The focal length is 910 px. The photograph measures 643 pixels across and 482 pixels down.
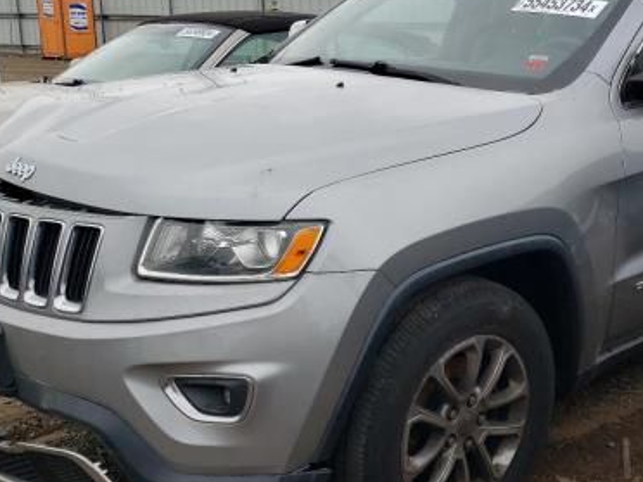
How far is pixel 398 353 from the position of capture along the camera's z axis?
2.28 m

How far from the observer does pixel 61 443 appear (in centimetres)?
278

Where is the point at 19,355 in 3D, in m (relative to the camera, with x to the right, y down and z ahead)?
(-0.75, 0.29, 2.35)

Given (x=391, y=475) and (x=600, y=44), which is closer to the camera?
(x=391, y=475)

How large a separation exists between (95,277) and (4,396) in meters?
0.46

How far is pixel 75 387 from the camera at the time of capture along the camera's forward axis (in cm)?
224

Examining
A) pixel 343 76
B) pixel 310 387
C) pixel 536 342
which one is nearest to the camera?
pixel 310 387

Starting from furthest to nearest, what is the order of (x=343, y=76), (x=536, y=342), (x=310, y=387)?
(x=343, y=76)
(x=536, y=342)
(x=310, y=387)

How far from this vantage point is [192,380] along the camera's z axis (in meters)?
2.14

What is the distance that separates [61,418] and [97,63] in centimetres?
479

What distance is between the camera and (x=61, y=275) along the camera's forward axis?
7.47 ft

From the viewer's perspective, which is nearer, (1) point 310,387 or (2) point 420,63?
(1) point 310,387

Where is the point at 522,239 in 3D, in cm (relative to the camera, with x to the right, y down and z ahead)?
(56, 0, 251)

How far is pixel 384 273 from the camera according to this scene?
7.20 feet

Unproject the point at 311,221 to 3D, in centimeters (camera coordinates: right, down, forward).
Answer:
(-2, -4, 216)

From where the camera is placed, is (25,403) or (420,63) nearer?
(25,403)

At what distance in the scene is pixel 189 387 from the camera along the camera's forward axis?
2162 millimetres

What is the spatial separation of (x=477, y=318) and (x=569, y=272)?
1.36 ft

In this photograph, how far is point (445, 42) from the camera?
3288 millimetres

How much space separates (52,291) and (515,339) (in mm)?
1258

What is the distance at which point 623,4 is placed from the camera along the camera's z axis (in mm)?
3021

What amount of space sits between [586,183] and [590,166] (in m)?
0.06

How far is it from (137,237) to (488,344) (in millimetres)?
1013
